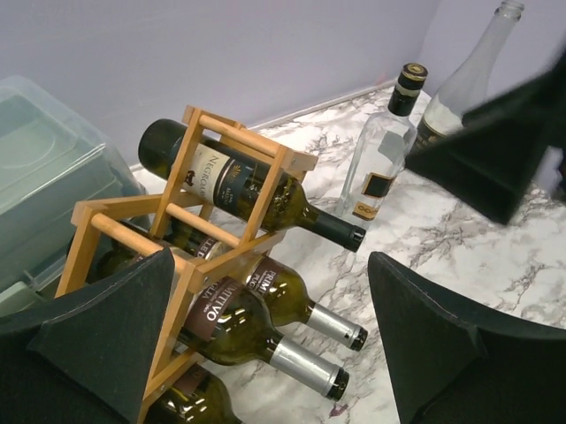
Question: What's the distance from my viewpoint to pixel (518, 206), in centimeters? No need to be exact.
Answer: 19

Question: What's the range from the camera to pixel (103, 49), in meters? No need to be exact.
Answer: 0.47

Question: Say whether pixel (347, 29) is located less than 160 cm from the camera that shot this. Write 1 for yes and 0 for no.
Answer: 1

